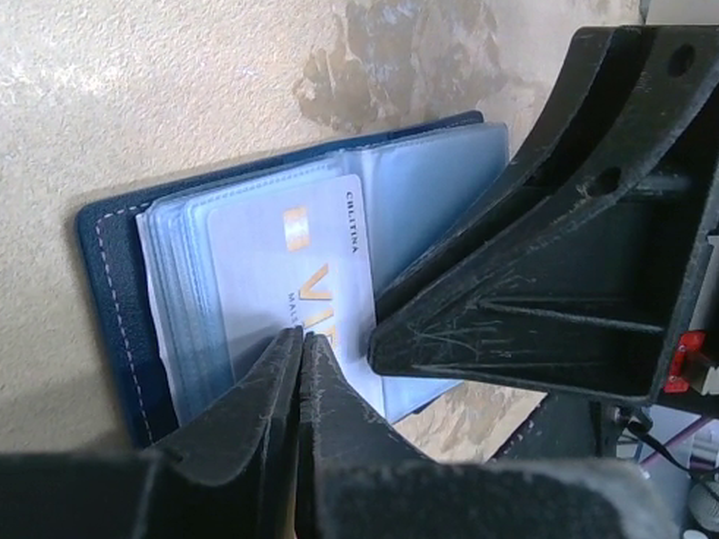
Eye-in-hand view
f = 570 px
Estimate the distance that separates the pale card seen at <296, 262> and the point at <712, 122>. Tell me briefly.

roughly 10.6 cm

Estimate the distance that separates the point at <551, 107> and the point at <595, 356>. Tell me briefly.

roughly 7.8 cm

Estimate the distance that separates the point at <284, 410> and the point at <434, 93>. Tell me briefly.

roughly 15.4 cm

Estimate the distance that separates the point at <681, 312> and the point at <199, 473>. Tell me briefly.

roughly 13.3 cm

